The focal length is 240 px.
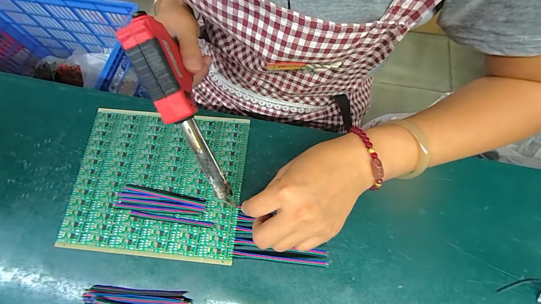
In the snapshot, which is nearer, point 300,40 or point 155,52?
point 155,52

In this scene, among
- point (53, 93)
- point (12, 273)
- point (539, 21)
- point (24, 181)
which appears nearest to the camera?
point (539, 21)

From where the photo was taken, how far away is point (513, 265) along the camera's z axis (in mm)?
243

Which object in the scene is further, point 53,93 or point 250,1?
point 53,93

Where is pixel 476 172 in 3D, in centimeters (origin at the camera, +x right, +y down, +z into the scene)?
(23.4, 2.3, 26.9)

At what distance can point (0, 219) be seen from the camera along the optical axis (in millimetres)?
266

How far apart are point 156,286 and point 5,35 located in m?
1.32

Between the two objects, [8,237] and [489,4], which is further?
[8,237]

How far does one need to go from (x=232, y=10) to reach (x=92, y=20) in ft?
3.11

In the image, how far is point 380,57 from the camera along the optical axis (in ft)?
0.80

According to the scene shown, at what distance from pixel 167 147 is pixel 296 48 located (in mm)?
187

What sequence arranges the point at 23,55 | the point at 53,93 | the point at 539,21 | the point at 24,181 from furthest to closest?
1. the point at 23,55
2. the point at 53,93
3. the point at 24,181
4. the point at 539,21

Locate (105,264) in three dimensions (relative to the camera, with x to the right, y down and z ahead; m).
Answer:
(-0.177, 0.120, 0.253)

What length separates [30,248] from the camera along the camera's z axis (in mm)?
256

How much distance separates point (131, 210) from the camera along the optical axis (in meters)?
0.27

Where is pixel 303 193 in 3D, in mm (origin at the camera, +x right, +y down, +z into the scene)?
(27, 33, 190)

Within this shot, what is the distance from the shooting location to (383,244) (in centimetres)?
25.3

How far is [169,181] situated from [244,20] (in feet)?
0.62

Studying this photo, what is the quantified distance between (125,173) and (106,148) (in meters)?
0.04

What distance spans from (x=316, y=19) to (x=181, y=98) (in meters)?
0.13

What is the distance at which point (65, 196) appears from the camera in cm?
27.3

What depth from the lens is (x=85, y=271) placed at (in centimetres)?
25.1

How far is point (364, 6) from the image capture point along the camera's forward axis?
18.2 centimetres
